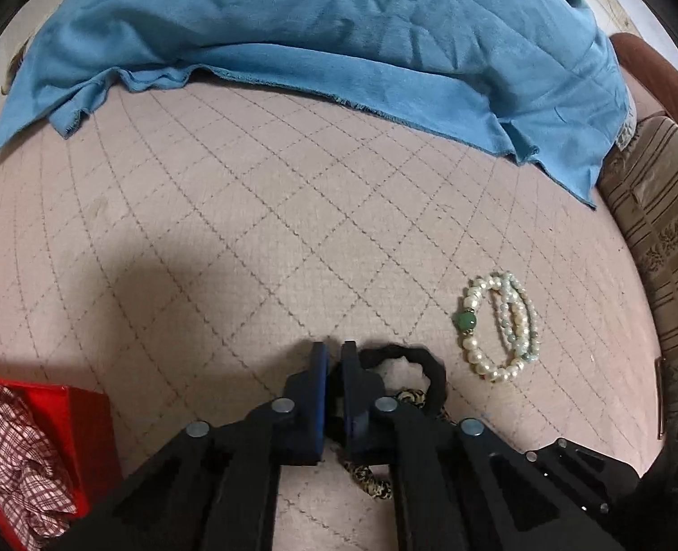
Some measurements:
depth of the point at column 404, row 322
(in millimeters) 144 mm
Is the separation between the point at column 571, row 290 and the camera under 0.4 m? yes
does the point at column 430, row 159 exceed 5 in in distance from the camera yes
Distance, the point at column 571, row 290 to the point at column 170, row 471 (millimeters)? 322 mm
